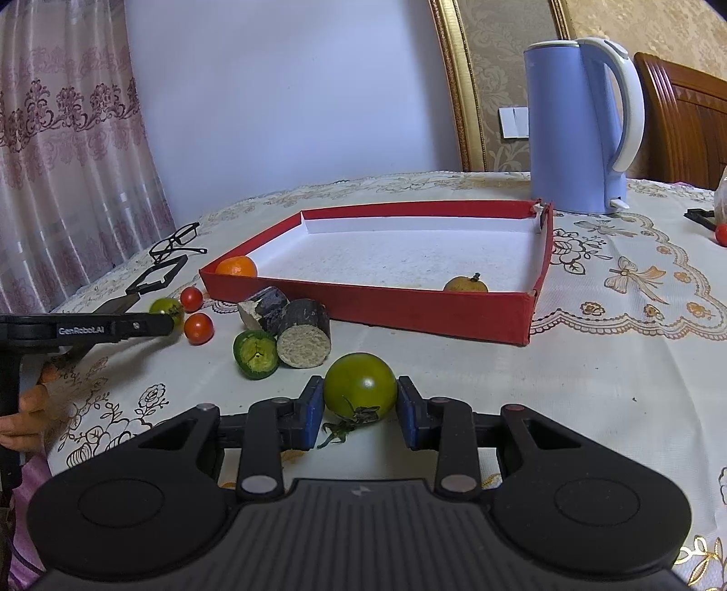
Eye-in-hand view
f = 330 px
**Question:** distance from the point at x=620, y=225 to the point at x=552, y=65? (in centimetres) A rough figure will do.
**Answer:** 22 cm

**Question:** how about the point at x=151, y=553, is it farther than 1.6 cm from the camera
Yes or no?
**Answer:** Yes

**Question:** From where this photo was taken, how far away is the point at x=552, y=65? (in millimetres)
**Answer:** 295 mm

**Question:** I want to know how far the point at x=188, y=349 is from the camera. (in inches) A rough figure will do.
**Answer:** 10 in

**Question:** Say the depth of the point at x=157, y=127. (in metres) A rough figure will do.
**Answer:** 1.14 m

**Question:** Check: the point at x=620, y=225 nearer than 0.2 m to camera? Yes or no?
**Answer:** No

